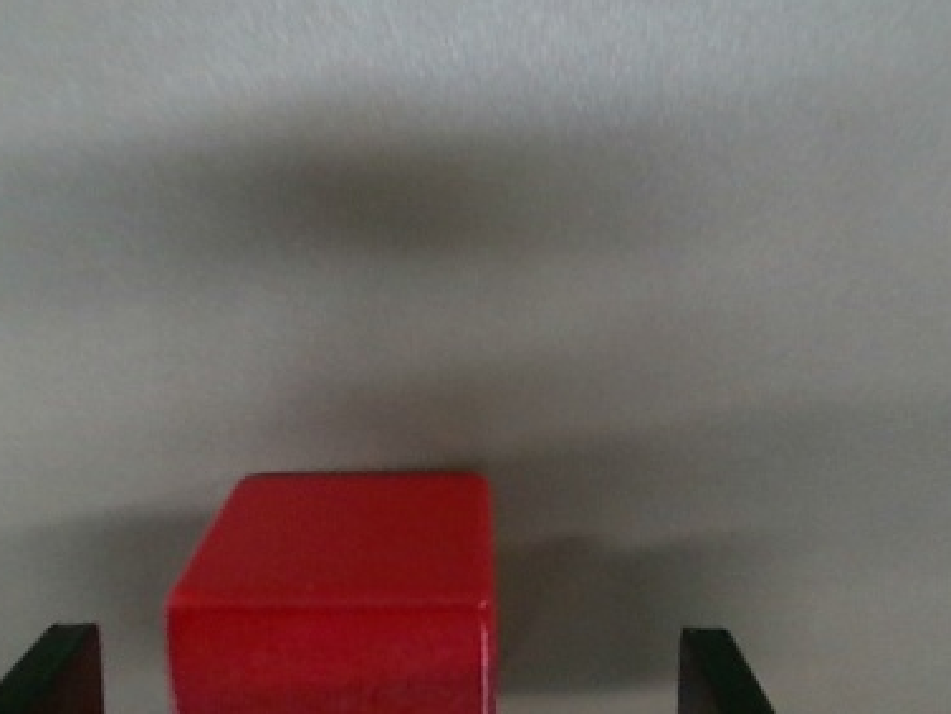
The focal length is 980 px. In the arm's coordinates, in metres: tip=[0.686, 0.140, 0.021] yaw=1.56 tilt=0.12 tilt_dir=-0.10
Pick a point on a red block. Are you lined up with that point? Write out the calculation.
Red block: at (335, 687)
Where the gripper would land: (394, 650)
Gap right in the image ~ -0.007 m
Gap up in the image ~ 0.009 m, ignoring height (the point only appears below the landing spot because of the viewpoint)
Image right, in the arm's axes = (cos(yaw), sin(yaw)) = (cos(1.56), sin(1.56)) = (0.011, 1.000)
Image up, in the arm's axes = (-sin(yaw), cos(yaw)) = (-1.000, 0.011)
Move = gap right * image right + gap up * image up = -0.007 * (0.011, 1.000) + 0.009 * (-1.000, 0.011) = (-0.009, -0.007) m
New position = tip + move = (0.686, 0.140) + (-0.009, -0.007) = (0.677, 0.133) m
Distance to move = sqrt((-0.009)**2 + (-0.007)**2) = 0.011 m
Lined up (within 0.02 m)? 0.011 < 0.02, so yes
